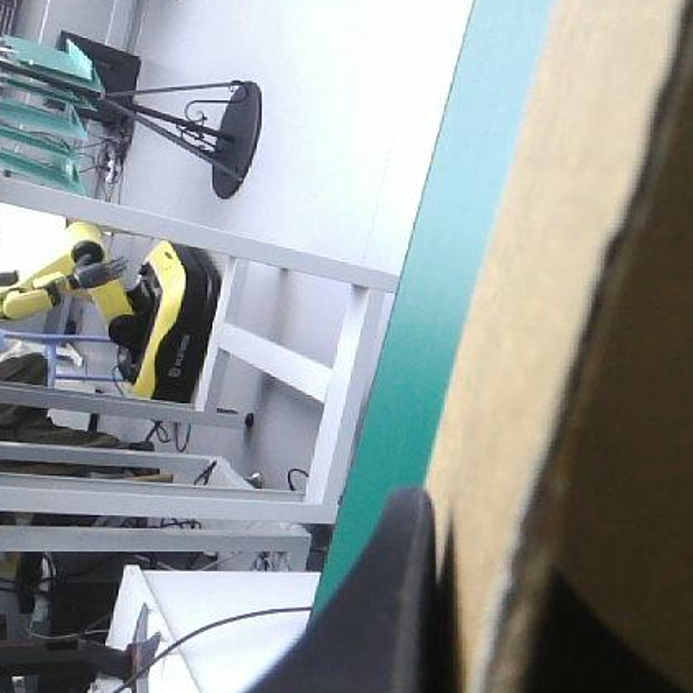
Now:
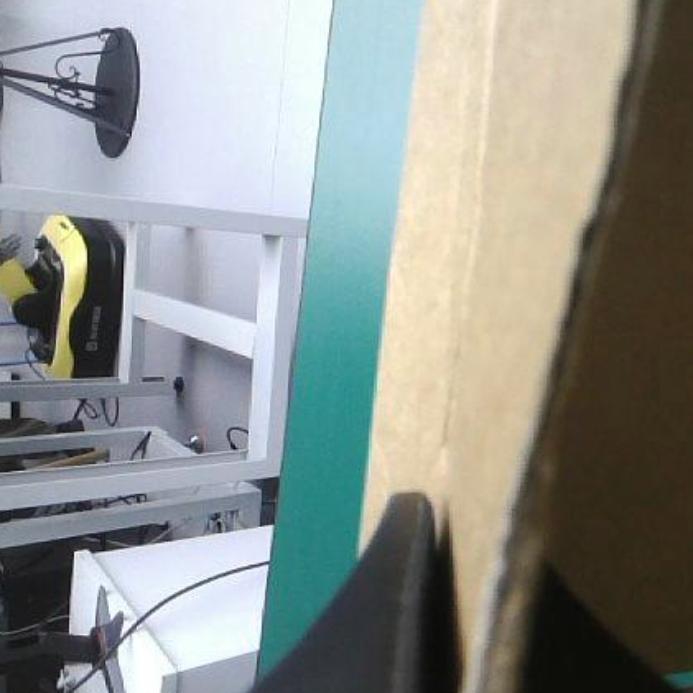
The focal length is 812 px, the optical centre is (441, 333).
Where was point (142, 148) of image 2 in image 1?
[252, 193]
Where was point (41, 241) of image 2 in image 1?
[146, 267]
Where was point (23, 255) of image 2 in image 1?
[127, 278]
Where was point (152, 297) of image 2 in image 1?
[239, 332]
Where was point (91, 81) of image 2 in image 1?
[215, 126]
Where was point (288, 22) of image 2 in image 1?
[407, 89]
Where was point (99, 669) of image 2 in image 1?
[129, 686]
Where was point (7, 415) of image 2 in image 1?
[85, 427]
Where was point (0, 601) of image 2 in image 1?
[47, 605]
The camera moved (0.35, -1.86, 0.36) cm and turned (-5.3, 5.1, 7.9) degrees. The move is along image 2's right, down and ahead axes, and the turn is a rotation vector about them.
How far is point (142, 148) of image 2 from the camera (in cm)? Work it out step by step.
Match in image 1: (252, 193)
Lens distortion: small
Without the rotation = (252, 193) rotated by (5.3, -5.1, -7.9) degrees = (146, 144)
Parallax in x = 146 - 142 = 4 px, too small to triangulate
Depth by eye: about 232.8 cm
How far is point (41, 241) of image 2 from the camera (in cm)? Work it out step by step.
Match in image 1: (146, 267)
Lens distortion: small
Without the rotation = (146, 267) rotated by (5.3, -5.1, -7.9) degrees = (46, 235)
Parallax in y = 235 - 241 = -6 px, too small to triangulate
Depth by eye: about 254.7 cm
